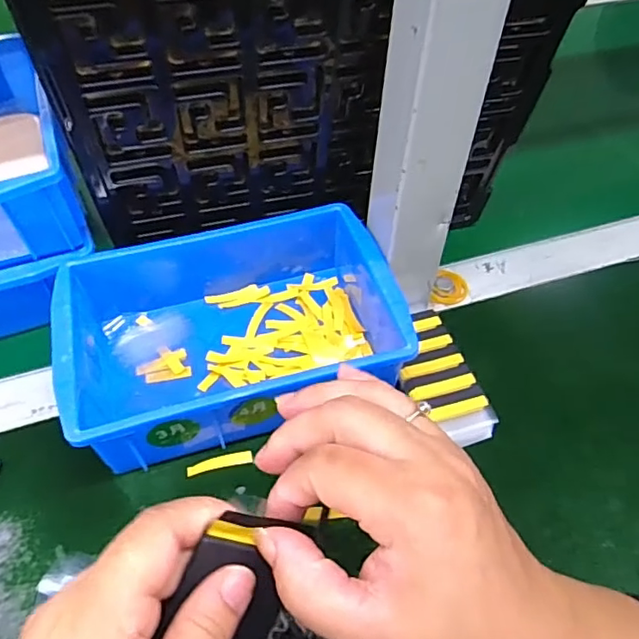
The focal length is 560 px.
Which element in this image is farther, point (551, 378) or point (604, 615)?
point (551, 378)

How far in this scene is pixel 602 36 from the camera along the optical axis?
1293 millimetres

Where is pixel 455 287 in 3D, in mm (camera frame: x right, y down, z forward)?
(104, -25, 425)

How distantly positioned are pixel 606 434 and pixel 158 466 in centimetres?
27.6

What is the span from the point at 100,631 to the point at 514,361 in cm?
31.2

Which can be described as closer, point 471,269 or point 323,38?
point 323,38

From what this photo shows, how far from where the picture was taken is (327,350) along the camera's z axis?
37.2 centimetres

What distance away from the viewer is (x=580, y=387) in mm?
367

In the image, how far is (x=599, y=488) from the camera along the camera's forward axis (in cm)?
32.8

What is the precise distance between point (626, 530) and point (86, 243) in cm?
37.1

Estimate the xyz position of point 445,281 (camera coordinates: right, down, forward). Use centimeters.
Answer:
(9.6, -2.9, 42.2)

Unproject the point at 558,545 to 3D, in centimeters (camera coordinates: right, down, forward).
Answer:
(13.4, 12.6, 31.1)

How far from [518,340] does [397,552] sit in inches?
10.41

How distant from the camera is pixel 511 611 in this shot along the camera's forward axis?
0.178 meters

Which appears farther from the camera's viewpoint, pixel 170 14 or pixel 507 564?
pixel 170 14

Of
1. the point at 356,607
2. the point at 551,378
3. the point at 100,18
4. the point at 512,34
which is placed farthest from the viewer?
the point at 551,378

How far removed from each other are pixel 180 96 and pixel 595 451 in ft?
1.049

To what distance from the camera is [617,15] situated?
125.3 centimetres

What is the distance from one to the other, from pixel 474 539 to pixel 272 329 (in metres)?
0.235

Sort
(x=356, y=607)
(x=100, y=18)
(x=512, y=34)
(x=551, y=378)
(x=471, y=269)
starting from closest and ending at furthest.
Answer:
1. (x=356, y=607)
2. (x=100, y=18)
3. (x=512, y=34)
4. (x=551, y=378)
5. (x=471, y=269)

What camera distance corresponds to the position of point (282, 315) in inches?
15.51

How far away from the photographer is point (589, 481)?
1.085ft

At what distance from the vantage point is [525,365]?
0.388m
